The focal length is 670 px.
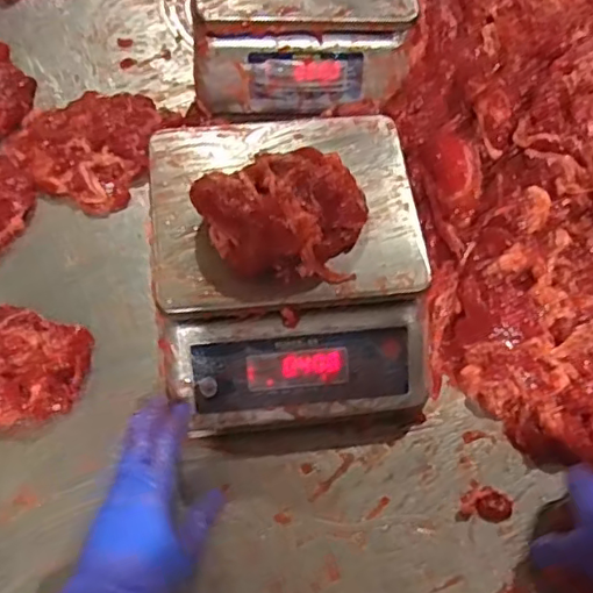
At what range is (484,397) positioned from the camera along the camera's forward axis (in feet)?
1.996

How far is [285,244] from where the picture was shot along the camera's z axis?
0.521 metres

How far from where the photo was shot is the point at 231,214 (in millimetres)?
524

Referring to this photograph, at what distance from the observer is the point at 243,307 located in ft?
1.733

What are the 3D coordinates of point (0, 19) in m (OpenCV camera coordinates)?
(-0.347, -0.322, 0.823)

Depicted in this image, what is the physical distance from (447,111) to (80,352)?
17.53 inches

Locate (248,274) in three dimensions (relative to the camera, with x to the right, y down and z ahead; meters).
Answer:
(-0.038, -0.016, 0.536)

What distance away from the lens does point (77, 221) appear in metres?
0.702

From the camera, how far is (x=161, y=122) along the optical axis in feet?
2.443

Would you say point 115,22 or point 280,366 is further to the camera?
point 115,22

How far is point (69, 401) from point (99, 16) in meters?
0.485

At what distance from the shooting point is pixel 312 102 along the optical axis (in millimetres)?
743

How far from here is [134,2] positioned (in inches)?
33.13

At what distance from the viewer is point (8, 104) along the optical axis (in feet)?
2.456

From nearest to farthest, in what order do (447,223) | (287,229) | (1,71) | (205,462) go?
1. (287,229)
2. (205,462)
3. (447,223)
4. (1,71)

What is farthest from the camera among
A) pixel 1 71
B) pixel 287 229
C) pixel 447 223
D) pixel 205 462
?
pixel 1 71

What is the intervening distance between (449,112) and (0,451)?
1.805 feet

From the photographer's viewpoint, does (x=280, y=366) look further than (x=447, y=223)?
No

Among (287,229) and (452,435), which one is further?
(452,435)

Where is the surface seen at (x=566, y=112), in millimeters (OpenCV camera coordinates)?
(259, -175, 660)

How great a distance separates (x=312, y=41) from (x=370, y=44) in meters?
0.059

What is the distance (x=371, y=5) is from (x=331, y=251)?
304 mm

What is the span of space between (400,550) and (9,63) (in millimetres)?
662
